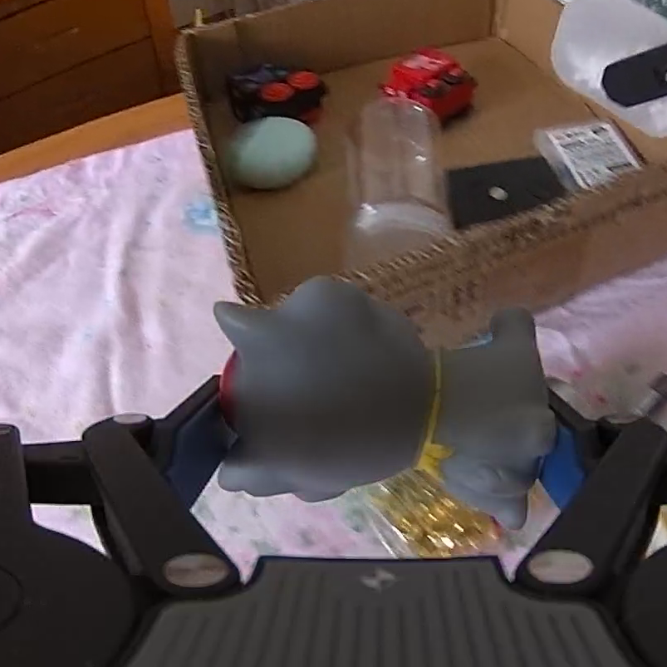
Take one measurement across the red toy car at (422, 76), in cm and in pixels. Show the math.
Real span ≈ 5.6 cm
Edges: (394, 63), (472, 101)
Apparent span = √((472 − 394)² + (101 − 63)²) = 87 px
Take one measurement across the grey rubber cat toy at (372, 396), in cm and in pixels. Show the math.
Real span ≈ 6.5 cm
Edges: (223, 378), (552, 419)
Apparent span = √((552 − 223)² + (419 − 378)²) = 332 px
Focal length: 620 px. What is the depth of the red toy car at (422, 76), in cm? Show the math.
Depth = focal length × real span / apparent span = 620 × 5.6 / 87 = 39.9 cm
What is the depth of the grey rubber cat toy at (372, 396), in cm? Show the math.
Depth = focal length × real span / apparent span = 620 × 6.5 / 332 = 12.1 cm
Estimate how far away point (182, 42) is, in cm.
36.7
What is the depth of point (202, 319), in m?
0.310
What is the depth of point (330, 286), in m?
0.122
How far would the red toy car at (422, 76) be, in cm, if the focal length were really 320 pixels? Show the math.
Depth = focal length × real span / apparent span = 320 × 5.6 / 87 = 20.6 cm
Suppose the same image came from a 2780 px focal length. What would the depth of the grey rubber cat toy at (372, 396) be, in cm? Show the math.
Depth = focal length × real span / apparent span = 2780 × 6.5 / 332 = 54.4 cm
